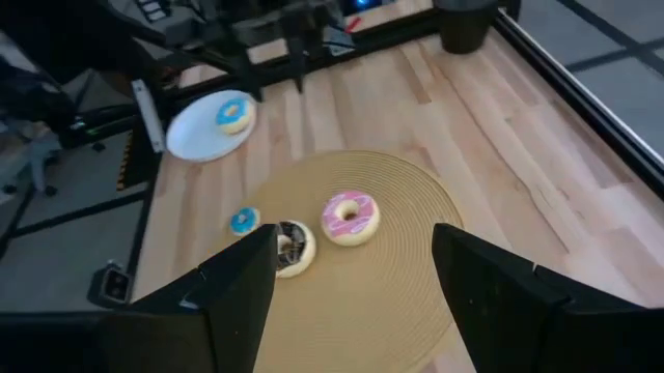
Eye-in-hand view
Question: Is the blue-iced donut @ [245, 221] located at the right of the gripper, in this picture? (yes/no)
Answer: no

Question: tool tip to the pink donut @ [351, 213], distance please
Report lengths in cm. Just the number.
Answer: 37.3

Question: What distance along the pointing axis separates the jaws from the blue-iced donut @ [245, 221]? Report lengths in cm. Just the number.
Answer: 37.0

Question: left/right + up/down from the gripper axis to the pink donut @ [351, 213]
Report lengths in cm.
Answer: 1.7 to the right, then 15.3 down

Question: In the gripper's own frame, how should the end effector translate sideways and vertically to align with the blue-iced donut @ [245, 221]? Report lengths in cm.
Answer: 14.3 to the left, then 18.0 down

